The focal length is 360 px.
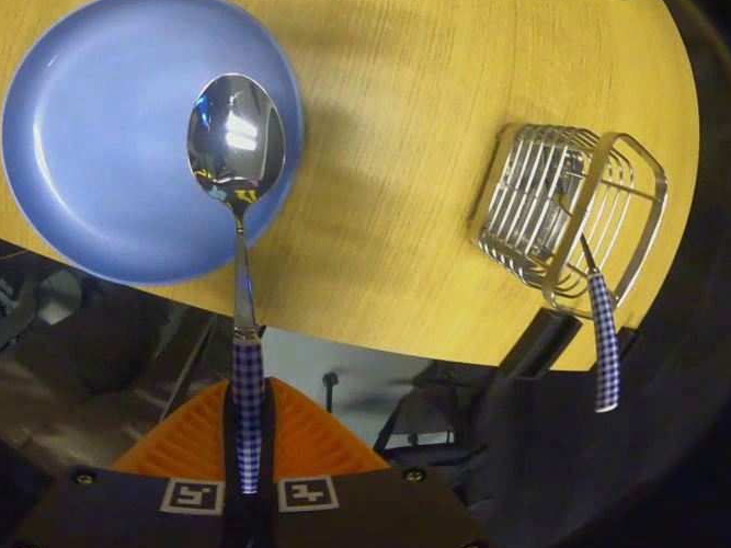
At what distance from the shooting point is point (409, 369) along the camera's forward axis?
1285mm

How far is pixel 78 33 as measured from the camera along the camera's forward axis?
11.7 cm

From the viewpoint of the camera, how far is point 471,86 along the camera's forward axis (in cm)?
20.5

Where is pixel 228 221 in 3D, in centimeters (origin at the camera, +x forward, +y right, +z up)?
(20.2, -8.2, 3.6)

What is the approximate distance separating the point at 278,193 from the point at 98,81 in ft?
0.490

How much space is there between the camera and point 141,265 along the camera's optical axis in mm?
198

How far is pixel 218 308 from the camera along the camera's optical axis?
247mm

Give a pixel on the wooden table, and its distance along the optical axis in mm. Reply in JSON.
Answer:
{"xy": [397, 53], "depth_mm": 187}

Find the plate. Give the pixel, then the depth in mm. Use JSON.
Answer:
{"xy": [90, 152], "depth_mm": 169}

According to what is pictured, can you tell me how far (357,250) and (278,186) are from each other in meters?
0.082

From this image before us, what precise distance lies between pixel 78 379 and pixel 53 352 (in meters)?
0.067

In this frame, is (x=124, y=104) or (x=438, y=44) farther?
(x=438, y=44)

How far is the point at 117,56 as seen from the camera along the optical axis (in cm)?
14.2

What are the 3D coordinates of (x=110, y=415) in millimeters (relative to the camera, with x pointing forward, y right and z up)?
(246, -219, -161)

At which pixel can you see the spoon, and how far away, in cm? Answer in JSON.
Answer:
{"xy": [237, 136], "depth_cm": 14.7}

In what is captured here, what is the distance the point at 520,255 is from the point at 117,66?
0.273 metres

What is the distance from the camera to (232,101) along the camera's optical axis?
0.453ft

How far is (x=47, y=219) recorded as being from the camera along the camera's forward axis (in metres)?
0.167

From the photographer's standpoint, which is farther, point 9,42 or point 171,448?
point 9,42

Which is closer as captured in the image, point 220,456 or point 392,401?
point 220,456
